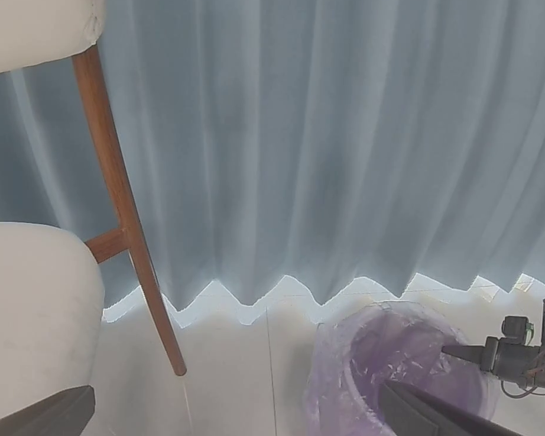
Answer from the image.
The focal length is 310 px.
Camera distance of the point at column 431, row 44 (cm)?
51.1 cm
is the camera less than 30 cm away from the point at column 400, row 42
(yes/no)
No
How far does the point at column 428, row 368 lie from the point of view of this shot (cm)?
43.7 cm
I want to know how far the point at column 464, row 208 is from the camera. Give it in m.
0.716 m
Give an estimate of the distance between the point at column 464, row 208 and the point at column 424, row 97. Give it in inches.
12.4 in
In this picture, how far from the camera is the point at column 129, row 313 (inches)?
27.8 in
